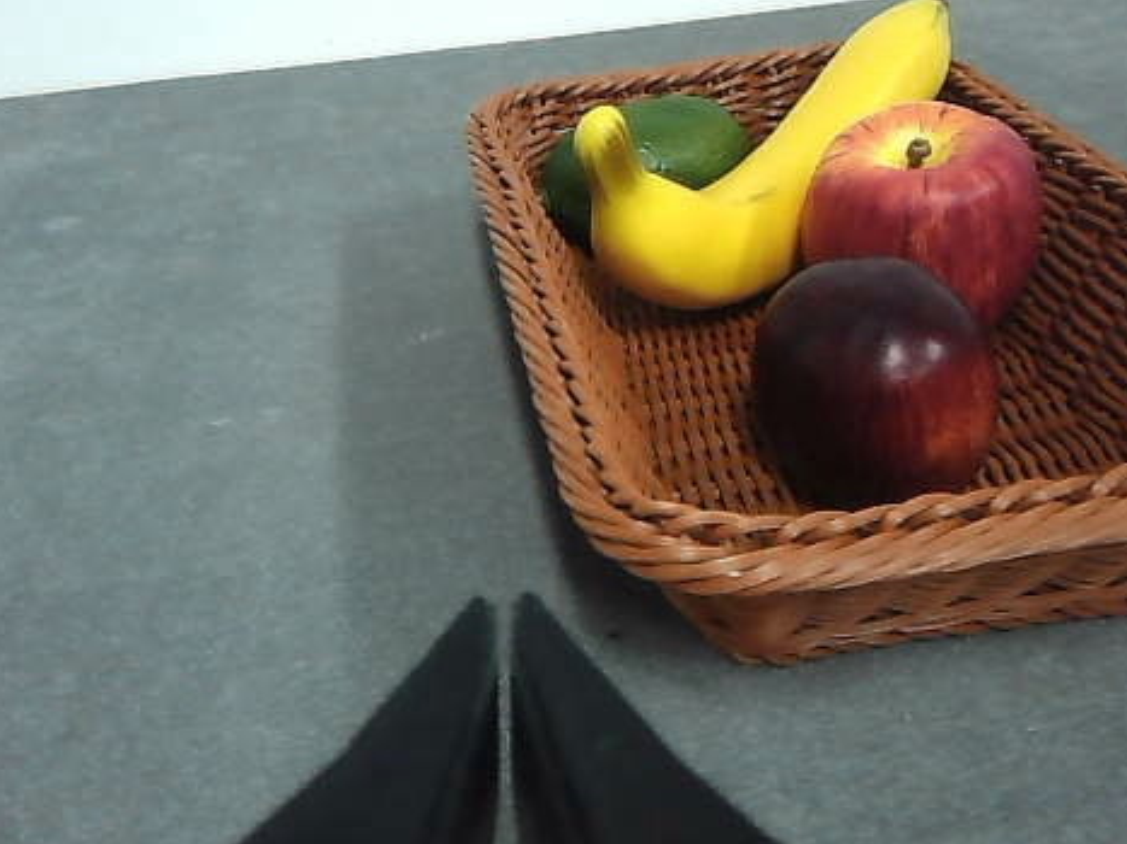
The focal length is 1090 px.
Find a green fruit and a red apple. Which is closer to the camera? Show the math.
Green fruit: at (662, 145), depth ~ 40.2 cm
Red apple: at (923, 208), depth ~ 31.4 cm
Comparison: 31.4 < 40.2
Answer: red apple
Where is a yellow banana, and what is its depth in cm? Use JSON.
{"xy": [754, 174], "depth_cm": 37.8}
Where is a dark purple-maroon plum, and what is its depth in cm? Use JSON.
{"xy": [874, 382], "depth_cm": 26.2}
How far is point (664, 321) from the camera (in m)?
0.38
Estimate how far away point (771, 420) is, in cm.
29.6
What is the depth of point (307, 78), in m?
0.67
